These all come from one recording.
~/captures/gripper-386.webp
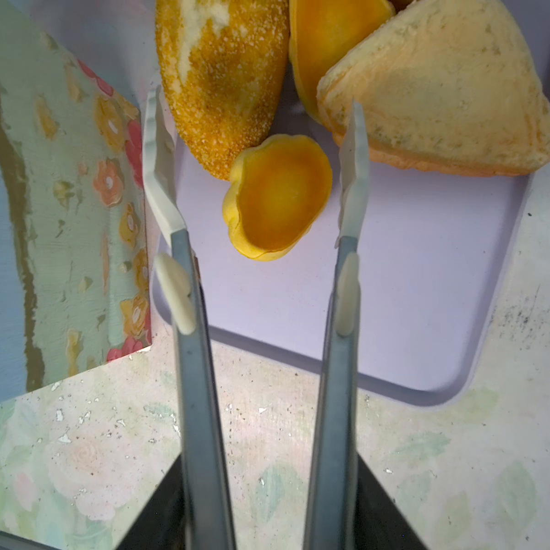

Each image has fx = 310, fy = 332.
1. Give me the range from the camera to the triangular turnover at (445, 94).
roughly 18.5 centimeters
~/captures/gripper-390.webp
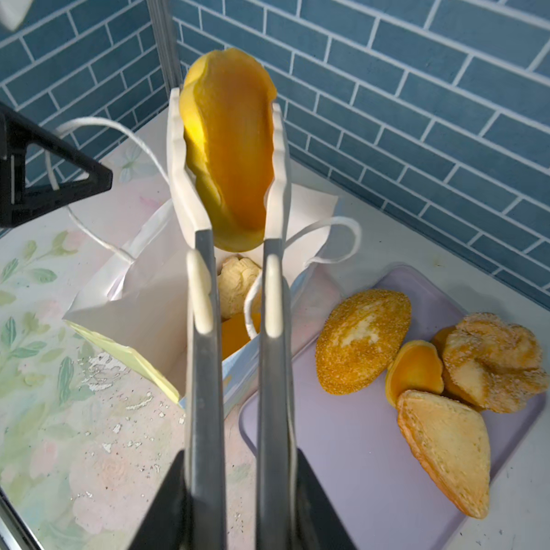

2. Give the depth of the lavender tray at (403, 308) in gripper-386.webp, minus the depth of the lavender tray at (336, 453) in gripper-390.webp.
-18.1 centimeters
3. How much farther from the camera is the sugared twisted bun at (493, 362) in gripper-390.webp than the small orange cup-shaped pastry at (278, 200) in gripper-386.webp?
19.3 centimeters
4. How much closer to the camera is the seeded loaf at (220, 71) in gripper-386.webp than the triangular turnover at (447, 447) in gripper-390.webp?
18.0 centimeters
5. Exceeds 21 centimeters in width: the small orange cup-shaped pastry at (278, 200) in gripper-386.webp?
no
